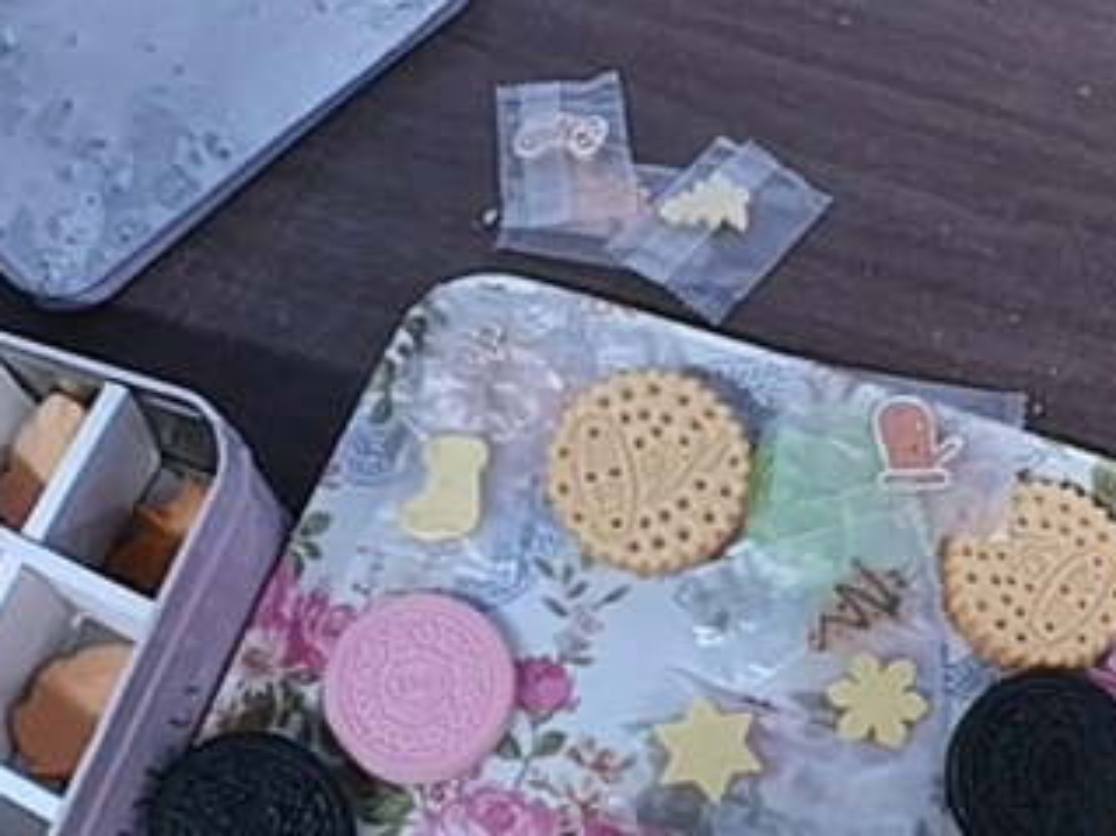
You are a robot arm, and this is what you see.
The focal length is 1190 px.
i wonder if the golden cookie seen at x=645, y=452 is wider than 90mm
No.
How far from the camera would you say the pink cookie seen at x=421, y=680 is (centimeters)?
Approximately 26.3cm.
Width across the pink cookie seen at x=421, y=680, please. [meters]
Approximately 0.043m.
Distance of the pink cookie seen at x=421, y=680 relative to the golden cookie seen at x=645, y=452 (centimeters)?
Approximately 7.3cm.
